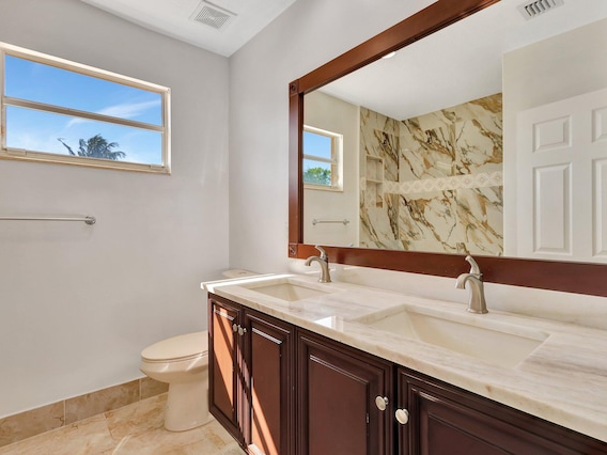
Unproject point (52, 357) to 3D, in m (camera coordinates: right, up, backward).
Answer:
(-1.52, -0.79, -1.96)

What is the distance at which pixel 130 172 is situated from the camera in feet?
7.35

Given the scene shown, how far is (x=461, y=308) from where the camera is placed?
116cm

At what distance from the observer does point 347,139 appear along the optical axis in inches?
67.8

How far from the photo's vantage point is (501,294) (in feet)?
3.75

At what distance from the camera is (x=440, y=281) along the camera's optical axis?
4.29ft

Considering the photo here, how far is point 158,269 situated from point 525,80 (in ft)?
7.75

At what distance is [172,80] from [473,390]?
2.64 metres

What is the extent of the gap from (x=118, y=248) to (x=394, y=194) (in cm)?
185

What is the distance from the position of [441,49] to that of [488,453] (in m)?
1.39

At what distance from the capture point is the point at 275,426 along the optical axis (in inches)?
50.6

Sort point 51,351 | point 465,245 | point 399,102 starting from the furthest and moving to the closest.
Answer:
1. point 51,351
2. point 399,102
3. point 465,245

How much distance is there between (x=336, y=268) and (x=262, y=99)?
1360 millimetres

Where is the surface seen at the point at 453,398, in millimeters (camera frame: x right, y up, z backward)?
(338, -386, -711)

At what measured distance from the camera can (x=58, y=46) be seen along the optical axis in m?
1.99

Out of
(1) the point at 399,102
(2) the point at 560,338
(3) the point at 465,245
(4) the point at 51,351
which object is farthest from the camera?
(4) the point at 51,351

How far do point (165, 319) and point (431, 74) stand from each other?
230 centimetres

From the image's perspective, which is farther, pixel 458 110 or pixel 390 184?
pixel 390 184

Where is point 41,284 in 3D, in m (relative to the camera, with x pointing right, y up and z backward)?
(-1.56, -0.34, -1.93)

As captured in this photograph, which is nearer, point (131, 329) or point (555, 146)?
point (555, 146)

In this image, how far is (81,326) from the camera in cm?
206

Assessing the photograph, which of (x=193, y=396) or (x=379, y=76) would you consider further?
(x=193, y=396)

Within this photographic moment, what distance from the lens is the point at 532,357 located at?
0.75 m
